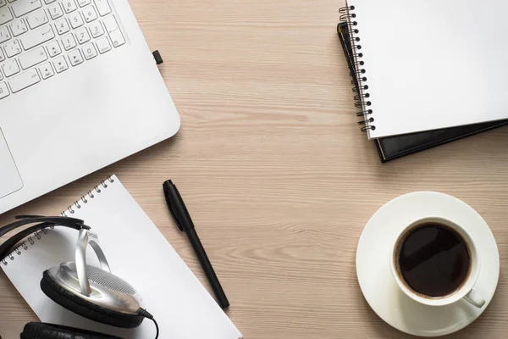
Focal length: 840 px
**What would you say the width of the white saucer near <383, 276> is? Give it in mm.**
146 mm

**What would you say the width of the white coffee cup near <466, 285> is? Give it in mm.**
82 mm

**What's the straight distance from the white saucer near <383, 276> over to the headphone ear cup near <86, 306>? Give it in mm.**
300 mm

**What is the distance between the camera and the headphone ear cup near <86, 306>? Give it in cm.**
79.0 cm

